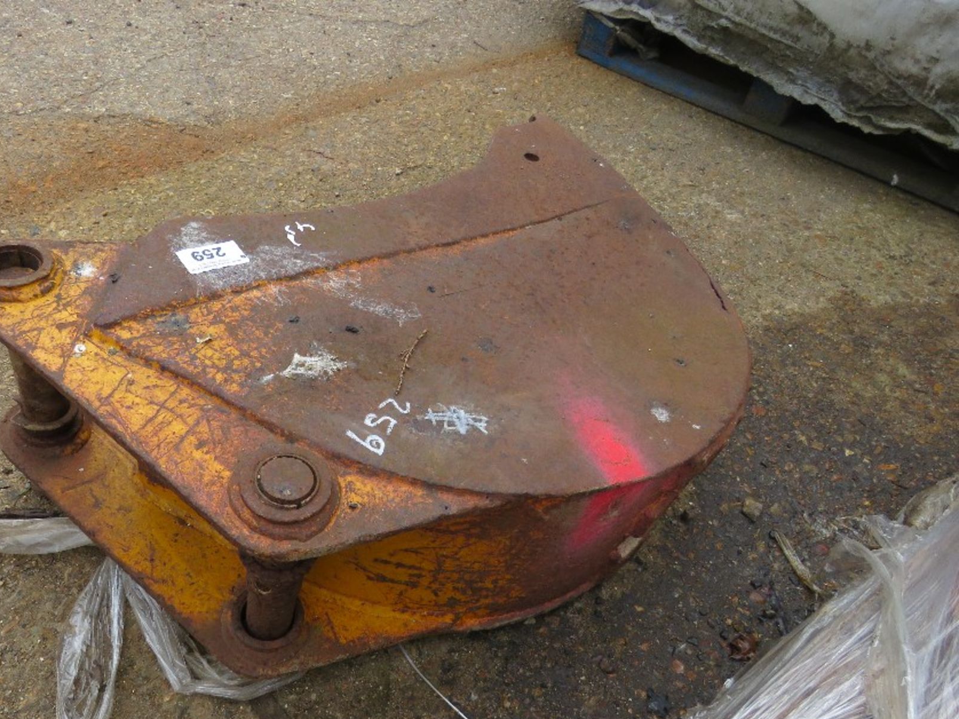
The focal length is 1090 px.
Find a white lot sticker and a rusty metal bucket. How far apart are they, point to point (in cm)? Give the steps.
White lot sticker: at (212, 257), depth ≈ 117.4 cm
Rusty metal bucket: at (370, 400), depth ≈ 107.2 cm
Difference across the image ≈ 23.2 cm
Depth difference = 117.4 − 107.2 = 10.2 cm
Straight-line distance = √(difference across the image² + depth difference²) = √(23.2² + 10.2²) = 25.3 cm
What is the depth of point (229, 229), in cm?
121.7
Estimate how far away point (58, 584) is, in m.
1.28
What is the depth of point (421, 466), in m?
1.03
